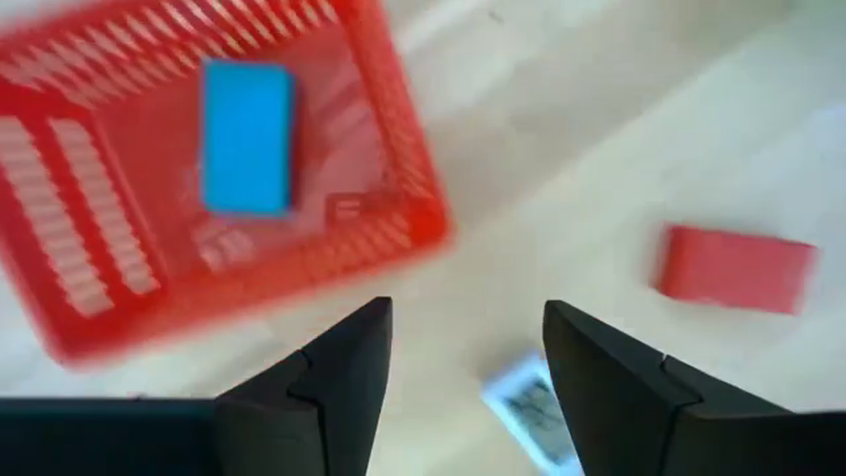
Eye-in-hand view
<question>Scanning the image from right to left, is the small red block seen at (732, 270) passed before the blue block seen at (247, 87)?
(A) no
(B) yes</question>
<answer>B</answer>
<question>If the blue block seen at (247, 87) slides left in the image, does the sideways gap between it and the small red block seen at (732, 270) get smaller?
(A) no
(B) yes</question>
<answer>A</answer>
